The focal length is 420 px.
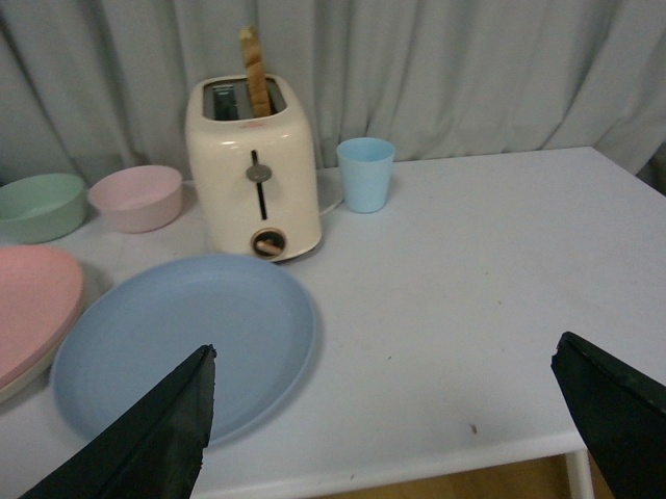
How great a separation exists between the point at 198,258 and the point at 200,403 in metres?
0.390

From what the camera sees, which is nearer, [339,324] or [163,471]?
[163,471]

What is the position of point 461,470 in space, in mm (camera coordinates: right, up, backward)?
(98, -166, -315)

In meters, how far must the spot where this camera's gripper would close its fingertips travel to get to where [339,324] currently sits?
0.322

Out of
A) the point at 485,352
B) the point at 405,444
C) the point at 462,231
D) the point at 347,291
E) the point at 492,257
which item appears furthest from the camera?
the point at 462,231

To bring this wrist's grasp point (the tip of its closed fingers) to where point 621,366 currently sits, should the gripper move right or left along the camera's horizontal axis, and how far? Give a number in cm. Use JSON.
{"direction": "right", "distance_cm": 5.0}

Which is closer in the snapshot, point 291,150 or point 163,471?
point 163,471

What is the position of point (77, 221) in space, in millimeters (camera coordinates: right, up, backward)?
(-343, 44, -550)

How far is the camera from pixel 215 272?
1.526ft

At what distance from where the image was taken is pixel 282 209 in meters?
0.438

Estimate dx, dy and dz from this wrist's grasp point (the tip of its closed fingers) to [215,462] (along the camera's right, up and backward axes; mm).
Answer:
(-97, -136, -213)

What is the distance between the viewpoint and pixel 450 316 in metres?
0.428

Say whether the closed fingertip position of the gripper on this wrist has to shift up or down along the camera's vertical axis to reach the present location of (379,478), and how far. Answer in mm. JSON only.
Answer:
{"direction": "down", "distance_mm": 145}

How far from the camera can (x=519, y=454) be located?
1.051ft

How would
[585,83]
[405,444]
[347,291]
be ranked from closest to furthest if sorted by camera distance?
[405,444]
[347,291]
[585,83]

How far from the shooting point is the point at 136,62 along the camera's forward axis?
501 millimetres

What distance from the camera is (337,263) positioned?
493 mm

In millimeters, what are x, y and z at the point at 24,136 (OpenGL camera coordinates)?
(-419, 160, -557)

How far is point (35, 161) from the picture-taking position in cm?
58.4

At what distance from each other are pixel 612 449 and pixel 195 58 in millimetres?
561

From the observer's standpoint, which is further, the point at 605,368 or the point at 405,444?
the point at 405,444

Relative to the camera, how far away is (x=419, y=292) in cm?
45.5

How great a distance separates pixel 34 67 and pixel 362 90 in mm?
415

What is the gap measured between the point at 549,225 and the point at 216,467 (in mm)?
490

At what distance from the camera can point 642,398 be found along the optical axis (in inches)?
2.91

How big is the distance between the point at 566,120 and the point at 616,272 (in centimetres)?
31.5

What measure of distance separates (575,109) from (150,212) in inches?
25.83
